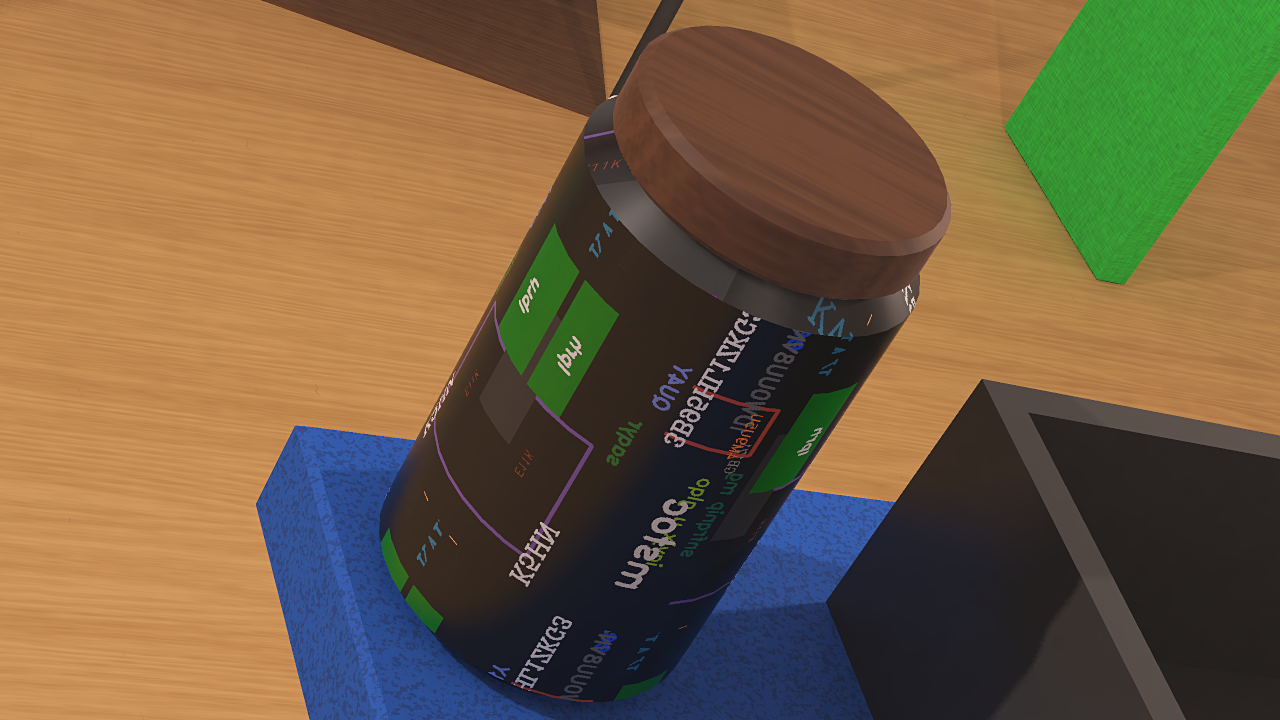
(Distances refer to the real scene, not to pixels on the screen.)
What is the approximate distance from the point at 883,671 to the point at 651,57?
17.1cm

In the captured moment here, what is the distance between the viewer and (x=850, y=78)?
51.7 centimetres

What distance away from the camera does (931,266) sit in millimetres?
2619

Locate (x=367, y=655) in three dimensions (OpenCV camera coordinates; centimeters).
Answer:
(-5.7, 6.1, 52.8)

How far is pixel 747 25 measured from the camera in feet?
9.325

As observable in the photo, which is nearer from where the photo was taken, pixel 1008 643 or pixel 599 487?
pixel 599 487

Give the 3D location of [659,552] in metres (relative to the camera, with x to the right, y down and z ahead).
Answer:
(0.004, 0.039, 0.510)

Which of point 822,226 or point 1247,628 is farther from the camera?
point 1247,628

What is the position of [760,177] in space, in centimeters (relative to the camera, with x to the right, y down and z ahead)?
(2.2, -3.4, 47.0)

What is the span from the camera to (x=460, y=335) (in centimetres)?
216.9

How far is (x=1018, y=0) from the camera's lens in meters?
3.230

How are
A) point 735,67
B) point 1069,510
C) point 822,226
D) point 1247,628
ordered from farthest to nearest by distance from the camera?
1. point 1247,628
2. point 1069,510
3. point 735,67
4. point 822,226

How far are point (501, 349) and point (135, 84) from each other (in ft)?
5.876

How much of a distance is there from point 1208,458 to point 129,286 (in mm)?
1528

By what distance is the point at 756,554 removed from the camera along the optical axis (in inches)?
24.08

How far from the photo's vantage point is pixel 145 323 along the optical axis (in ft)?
6.550

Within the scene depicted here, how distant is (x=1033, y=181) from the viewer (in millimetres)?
2867

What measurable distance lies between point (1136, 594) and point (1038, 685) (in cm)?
9.9

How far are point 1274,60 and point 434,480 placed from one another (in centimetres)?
220.4

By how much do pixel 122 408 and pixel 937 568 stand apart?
55.69 inches

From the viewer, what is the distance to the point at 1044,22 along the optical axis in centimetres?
321.5

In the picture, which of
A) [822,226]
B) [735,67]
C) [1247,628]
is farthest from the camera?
[1247,628]

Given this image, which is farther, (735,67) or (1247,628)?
(1247,628)
